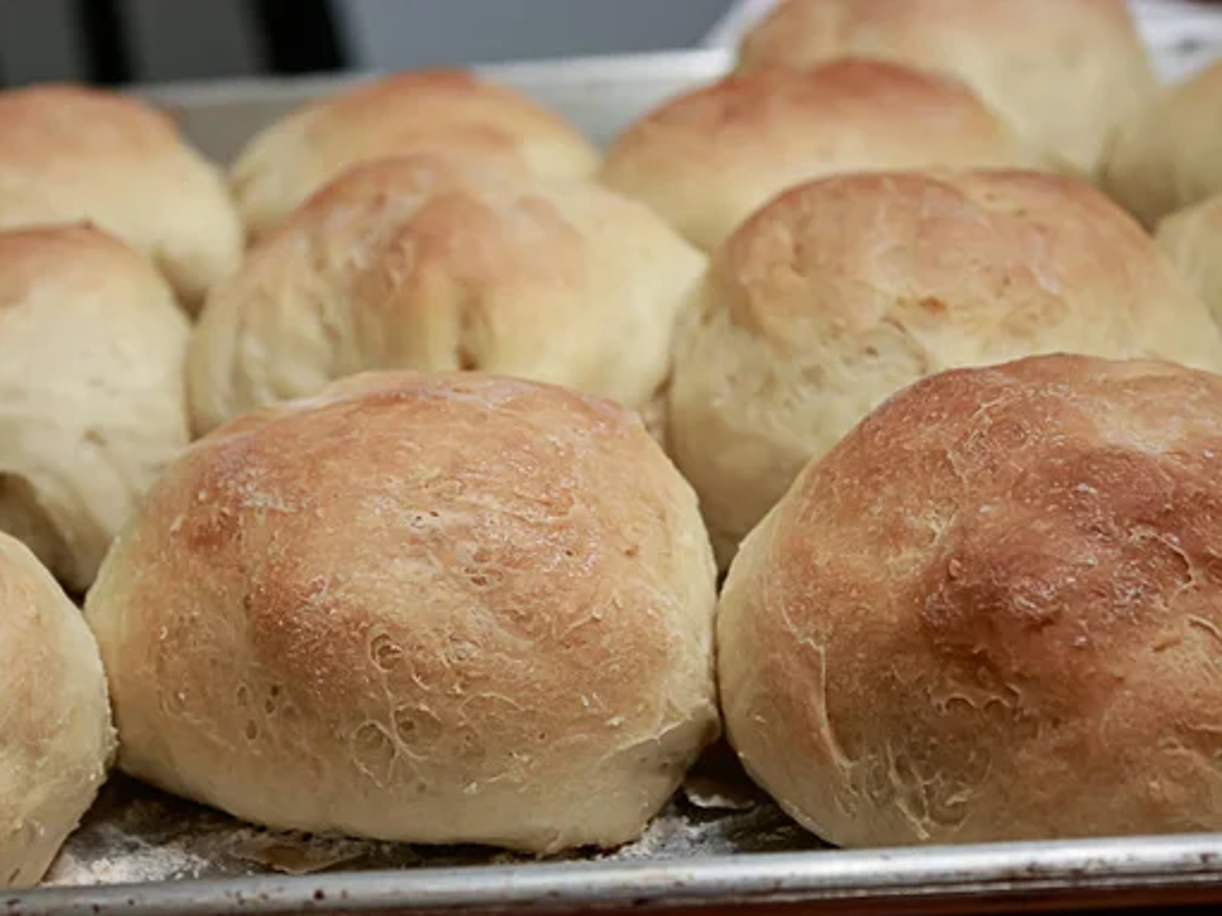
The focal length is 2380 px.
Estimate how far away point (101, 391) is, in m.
0.390
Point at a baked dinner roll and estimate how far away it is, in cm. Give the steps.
Location: (417, 618)
Opposite edges: (87, 613), (709, 618)
Apparent size = √((709 − 87)² + (618 − 613)²) = 622 px
Real size ≈ 8.5 cm
Distance from the camera = focal length × real size / apparent size = 2380 × 8.5 / 622 = 32.5 cm
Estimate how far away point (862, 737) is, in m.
0.311
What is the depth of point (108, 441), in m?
0.386
